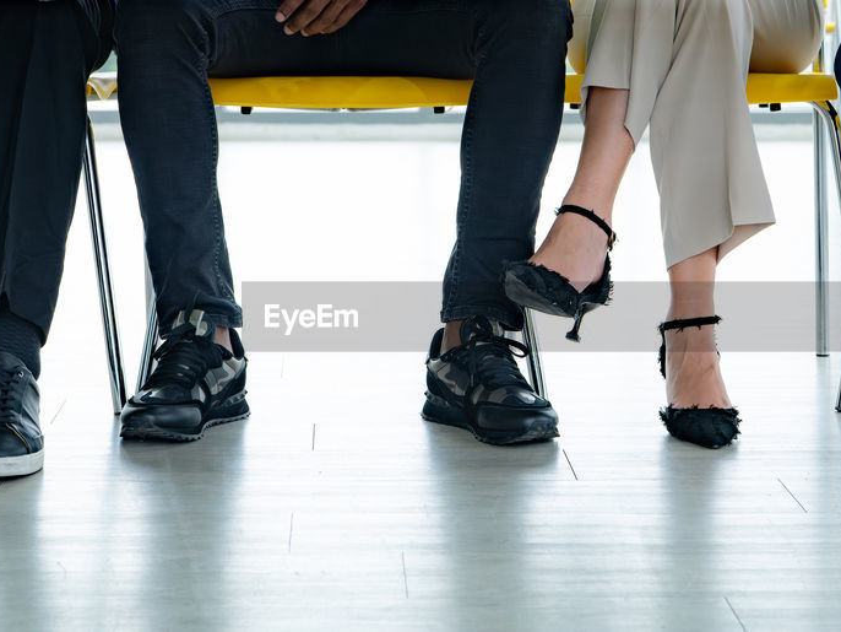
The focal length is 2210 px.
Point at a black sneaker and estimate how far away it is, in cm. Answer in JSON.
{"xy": [486, 389], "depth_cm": 300.5}
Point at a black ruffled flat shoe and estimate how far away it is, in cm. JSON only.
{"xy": [559, 286], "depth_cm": 295.3}
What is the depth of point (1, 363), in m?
2.846
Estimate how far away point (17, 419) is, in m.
2.821
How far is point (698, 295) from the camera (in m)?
3.059
